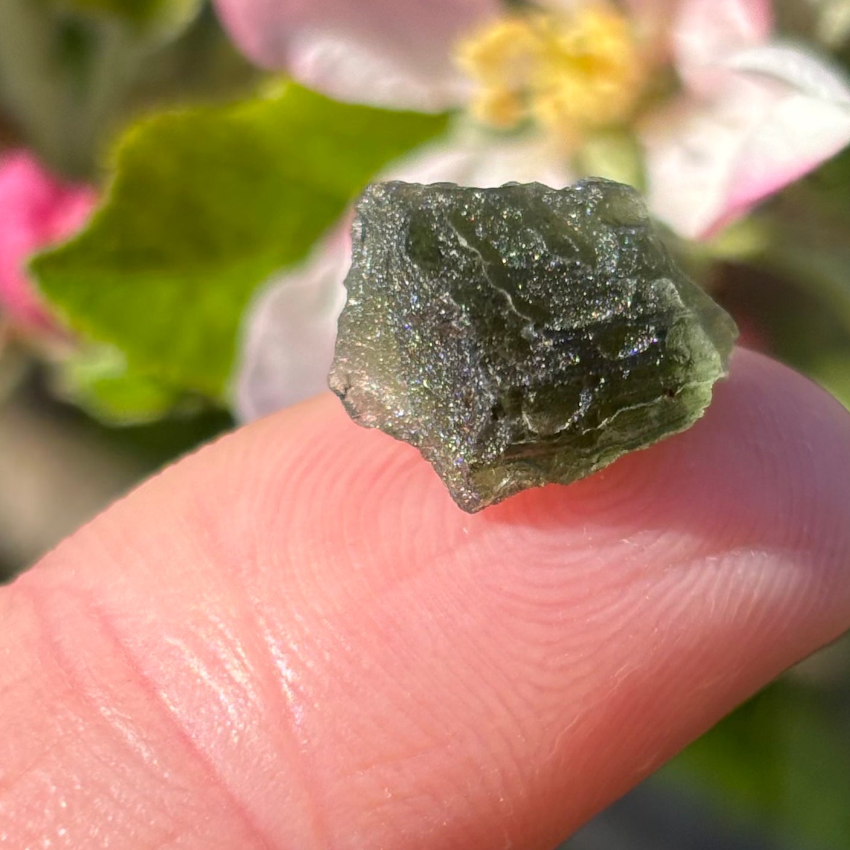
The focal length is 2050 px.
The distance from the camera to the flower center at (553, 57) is 8.4 cm.
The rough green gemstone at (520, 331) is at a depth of 6.7 cm.
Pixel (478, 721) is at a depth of 7.3 cm.
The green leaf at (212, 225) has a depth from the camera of 8.3 cm.
